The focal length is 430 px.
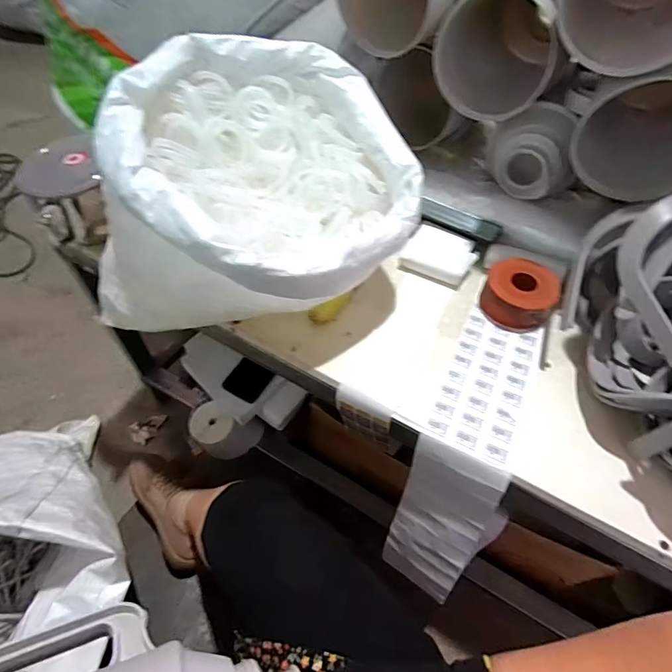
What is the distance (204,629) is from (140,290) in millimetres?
617

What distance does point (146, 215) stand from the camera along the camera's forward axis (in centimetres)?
44.3

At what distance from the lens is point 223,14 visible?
705mm

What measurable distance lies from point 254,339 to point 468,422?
11.79 inches

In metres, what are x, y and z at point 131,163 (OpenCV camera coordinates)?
(-0.217, -0.183, 0.456)

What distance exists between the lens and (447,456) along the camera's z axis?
50.4 centimetres

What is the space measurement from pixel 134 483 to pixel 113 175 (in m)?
0.61

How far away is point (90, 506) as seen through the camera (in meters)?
0.68

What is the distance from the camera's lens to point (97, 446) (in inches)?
43.40

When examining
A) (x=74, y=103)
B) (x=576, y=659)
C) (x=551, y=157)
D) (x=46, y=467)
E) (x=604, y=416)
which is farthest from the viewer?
(x=74, y=103)

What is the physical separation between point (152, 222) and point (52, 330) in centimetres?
118.2

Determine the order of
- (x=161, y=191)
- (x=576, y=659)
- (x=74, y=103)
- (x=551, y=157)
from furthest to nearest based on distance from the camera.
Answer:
(x=74, y=103), (x=551, y=157), (x=161, y=191), (x=576, y=659)

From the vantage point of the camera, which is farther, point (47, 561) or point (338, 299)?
point (47, 561)

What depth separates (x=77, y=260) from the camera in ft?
2.39

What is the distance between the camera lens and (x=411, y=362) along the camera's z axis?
577 mm

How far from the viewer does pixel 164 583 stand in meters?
0.79

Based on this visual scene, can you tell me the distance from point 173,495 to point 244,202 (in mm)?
564

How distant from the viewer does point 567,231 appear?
67.9 centimetres

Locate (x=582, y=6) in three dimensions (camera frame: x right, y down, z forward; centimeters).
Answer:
(37.5, -50.2, 65.5)

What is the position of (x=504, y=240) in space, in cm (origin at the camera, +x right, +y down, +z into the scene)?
(26.7, -15.2, 68.2)

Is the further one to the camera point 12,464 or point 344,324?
point 12,464

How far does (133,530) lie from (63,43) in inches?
36.84

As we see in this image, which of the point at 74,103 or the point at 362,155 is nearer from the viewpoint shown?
the point at 362,155
